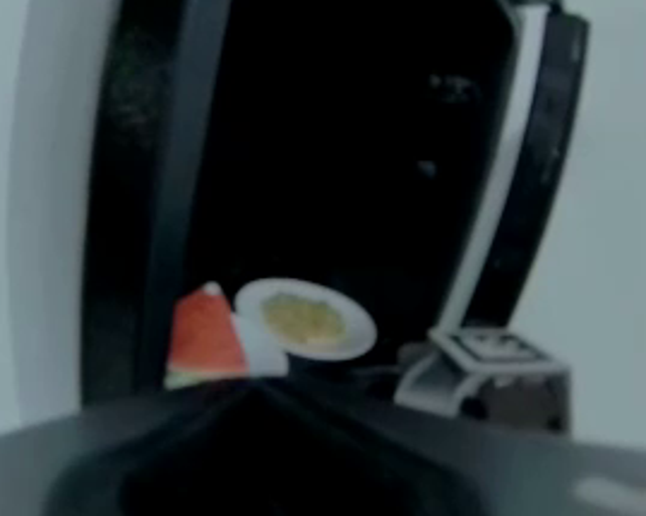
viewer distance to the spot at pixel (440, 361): 0.21m
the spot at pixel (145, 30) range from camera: 0.08m
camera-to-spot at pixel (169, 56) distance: 0.08m
